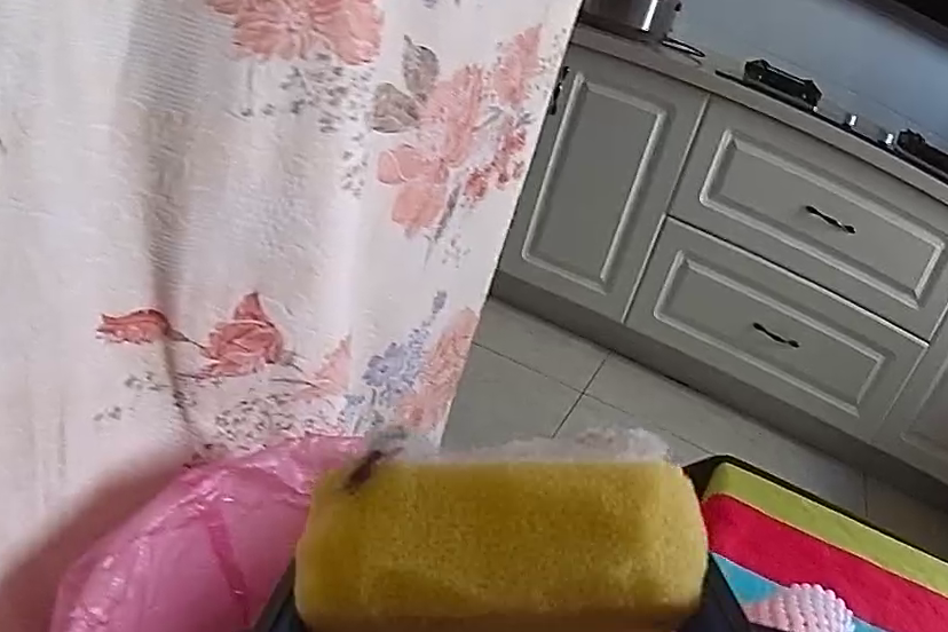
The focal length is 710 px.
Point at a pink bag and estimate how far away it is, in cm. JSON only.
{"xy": [191, 570], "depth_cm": 29.1}
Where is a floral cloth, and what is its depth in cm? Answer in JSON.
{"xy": [77, 38], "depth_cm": 16.6}
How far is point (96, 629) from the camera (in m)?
0.22
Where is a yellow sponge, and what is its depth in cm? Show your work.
Pixel: (420, 560)
Opposite edges: (295, 562), (705, 562)
Size in pixels = 705 - 295 = 410 px
Real size ≈ 5.9 cm
Depth = focal length * real size / size in pixels = 710 * 5.9 / 410 = 10.2 cm
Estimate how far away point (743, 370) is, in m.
1.75
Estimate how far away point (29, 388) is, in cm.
21.2
